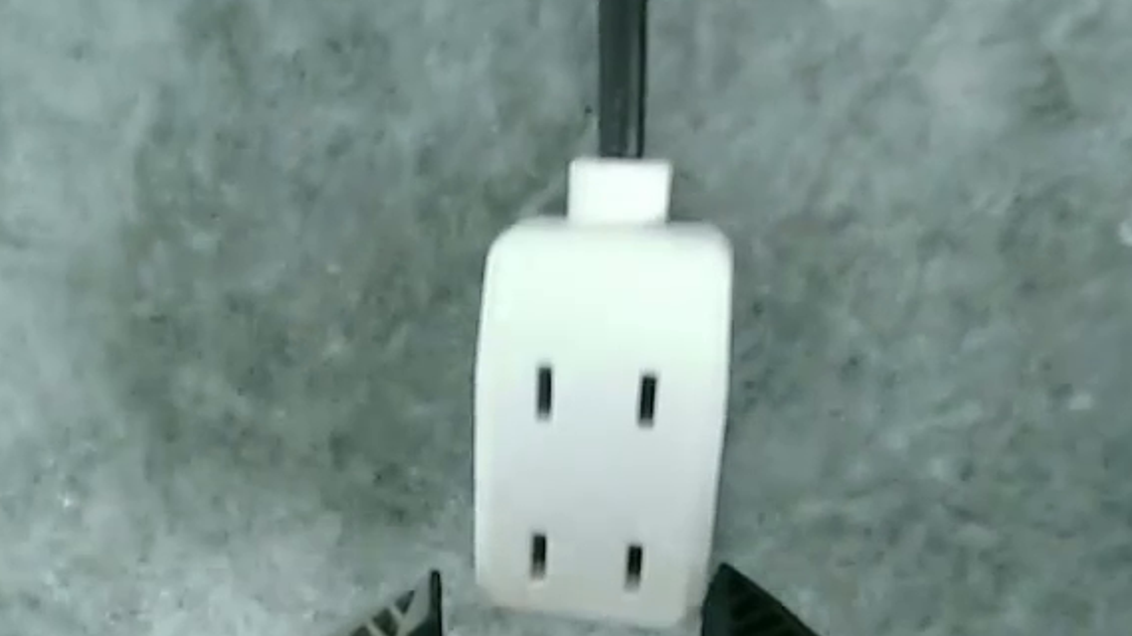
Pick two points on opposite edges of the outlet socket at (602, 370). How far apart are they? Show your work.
Actual size ≈ 5.9 cm
Edge pixels: (580, 617), (622, 162)
Size in pixels = √((622 - 580)² + (617 - 162)²) = 457 px
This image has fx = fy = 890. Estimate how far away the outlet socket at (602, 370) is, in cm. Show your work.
Depth = focal length × actual size / size in pixels = 890 × 5.9 / 457 = 11.5 cm
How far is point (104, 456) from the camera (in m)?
0.145
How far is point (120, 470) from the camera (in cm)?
14.5
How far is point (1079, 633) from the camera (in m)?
0.128
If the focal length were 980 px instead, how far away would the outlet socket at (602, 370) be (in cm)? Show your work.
Depth = focal length × actual size / size in pixels = 980 × 5.9 / 457 = 12.7 cm
